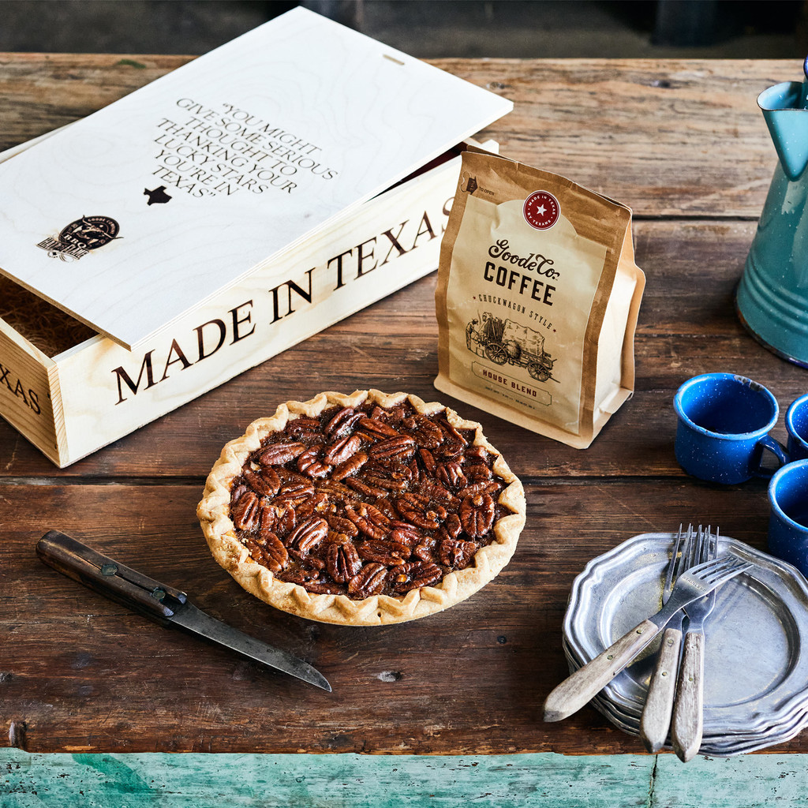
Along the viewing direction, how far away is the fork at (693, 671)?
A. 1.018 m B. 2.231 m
A
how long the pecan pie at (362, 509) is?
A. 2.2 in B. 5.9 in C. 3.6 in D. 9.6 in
D
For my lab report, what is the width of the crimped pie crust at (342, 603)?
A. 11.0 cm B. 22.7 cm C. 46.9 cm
B
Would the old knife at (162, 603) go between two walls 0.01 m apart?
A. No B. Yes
A
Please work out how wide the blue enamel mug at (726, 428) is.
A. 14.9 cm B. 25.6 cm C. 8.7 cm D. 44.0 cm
C
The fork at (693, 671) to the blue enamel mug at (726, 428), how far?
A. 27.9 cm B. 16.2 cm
A
